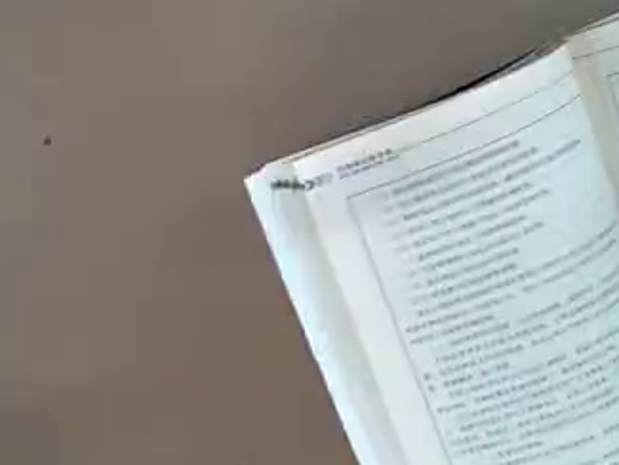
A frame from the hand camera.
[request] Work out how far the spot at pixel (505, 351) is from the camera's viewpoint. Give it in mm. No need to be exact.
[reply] ~359 mm.
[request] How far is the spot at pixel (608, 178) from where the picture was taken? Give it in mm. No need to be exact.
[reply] ~369 mm.
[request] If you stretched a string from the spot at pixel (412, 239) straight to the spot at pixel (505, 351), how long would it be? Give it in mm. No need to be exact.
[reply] ~72 mm.
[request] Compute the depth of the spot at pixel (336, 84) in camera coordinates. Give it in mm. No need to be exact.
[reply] ~356 mm.
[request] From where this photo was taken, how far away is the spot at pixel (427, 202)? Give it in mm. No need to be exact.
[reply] ~337 mm.
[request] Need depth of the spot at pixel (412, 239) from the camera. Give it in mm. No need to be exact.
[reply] ~342 mm.
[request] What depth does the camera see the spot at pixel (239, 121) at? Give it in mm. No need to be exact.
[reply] ~350 mm.
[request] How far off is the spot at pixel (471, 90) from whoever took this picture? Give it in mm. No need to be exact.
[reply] ~329 mm.
